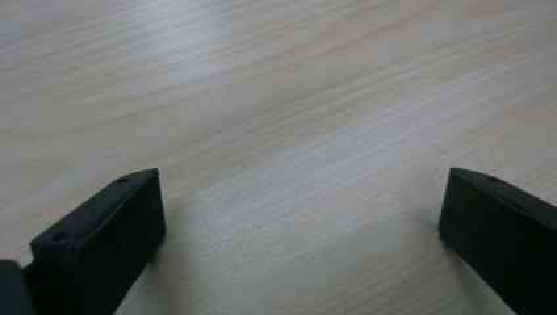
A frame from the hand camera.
Kindly provide the distance between pixel column 388, row 274 and pixel column 361, row 26. In cm, please. roughly 15.1 centimeters
Camera-wise, pixel column 361, row 26 or pixel column 180, row 95, which is closer? pixel column 180, row 95
Could you estimate how far pixel column 139, row 88 is from the camera? In cm, please. roughly 16.3 centimeters
